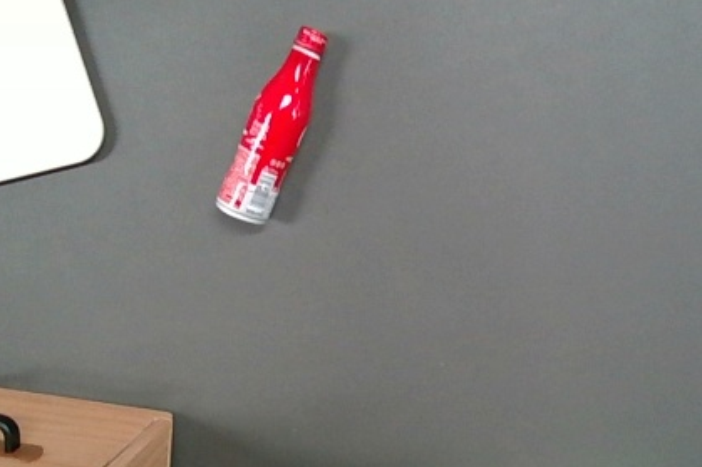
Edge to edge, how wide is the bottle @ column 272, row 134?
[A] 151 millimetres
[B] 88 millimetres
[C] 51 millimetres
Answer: C
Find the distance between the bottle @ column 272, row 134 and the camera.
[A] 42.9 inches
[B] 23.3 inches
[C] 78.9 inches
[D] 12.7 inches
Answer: B
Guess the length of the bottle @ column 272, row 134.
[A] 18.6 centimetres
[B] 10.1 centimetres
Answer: A
